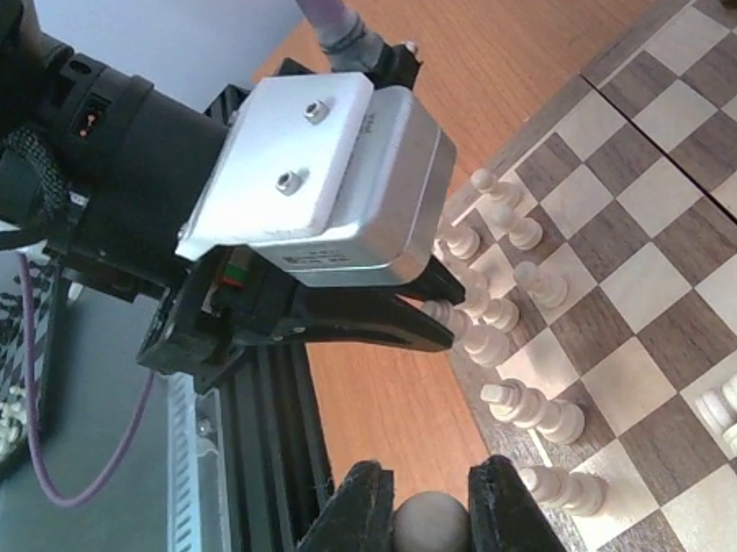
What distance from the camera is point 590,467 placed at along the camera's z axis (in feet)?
0.819

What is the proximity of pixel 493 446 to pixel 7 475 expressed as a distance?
2.232 feet

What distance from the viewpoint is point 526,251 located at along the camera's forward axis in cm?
31.5

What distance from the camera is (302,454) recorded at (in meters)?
0.421

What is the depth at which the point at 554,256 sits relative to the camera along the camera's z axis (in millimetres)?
301

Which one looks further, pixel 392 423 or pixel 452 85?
pixel 452 85

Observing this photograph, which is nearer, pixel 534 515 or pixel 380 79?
pixel 534 515

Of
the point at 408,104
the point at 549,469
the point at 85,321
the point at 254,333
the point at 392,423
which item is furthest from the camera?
the point at 85,321

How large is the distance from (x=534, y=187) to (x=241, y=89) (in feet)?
1.766

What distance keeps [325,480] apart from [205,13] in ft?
1.784

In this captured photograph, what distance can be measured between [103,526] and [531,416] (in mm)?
460

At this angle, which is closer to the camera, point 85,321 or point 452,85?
point 452,85

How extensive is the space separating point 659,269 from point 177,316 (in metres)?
0.191

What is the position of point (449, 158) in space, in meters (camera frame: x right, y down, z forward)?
(0.020, -0.028, 0.153)

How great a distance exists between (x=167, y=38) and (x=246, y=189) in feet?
2.144

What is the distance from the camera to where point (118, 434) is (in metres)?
0.603

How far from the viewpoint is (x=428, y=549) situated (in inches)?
3.15

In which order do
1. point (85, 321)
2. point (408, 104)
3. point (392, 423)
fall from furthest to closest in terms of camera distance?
point (85, 321)
point (392, 423)
point (408, 104)

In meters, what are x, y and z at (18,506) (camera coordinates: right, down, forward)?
(-0.365, 0.242, 0.703)

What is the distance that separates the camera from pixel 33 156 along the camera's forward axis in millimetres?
176

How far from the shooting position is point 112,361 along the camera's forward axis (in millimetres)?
680

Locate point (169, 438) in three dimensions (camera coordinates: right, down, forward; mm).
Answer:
(-162, 133, 543)

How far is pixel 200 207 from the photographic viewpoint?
169 mm
